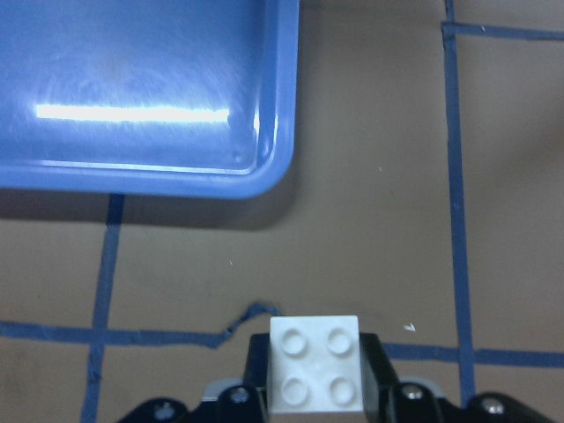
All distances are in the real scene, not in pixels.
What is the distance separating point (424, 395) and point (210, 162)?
0.22m

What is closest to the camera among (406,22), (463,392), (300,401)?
(300,401)

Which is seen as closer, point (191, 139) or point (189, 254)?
point (189, 254)

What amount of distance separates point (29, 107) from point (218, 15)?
0.16 meters

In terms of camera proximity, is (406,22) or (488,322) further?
(406,22)

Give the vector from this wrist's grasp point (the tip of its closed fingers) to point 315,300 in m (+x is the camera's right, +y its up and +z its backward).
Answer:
(0.007, 0.000, -0.105)

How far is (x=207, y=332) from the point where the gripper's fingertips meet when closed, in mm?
119

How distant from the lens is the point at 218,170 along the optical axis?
285 mm

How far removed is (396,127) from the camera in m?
0.30

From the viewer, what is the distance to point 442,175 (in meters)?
0.29

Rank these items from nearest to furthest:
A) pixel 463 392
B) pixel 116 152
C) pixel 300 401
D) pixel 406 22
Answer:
pixel 300 401 < pixel 463 392 < pixel 116 152 < pixel 406 22

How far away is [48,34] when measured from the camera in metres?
0.31

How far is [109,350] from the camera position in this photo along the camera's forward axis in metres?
0.26

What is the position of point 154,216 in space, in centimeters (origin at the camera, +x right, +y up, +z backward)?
(-9.0, -0.5, -27.7)

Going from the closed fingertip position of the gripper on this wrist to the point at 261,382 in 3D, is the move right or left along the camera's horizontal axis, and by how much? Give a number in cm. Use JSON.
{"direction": "left", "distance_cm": 1.8}

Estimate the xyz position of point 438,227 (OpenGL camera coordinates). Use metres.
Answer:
(0.104, -0.013, -0.280)

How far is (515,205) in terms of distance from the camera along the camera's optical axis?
0.28 m

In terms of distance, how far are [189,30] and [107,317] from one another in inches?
8.55

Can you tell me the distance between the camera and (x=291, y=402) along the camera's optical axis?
5.03 inches

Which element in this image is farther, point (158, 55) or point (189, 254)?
point (158, 55)

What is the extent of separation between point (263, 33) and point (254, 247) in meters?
0.17

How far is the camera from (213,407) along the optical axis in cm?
10.6

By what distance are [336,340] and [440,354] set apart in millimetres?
156

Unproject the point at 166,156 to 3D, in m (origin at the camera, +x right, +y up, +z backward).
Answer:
(-0.085, 0.037, -0.288)

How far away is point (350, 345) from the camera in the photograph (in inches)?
5.63

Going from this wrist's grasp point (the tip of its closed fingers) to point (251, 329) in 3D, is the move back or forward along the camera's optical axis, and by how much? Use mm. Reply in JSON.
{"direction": "forward", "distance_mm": 101}

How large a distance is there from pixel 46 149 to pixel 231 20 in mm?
166
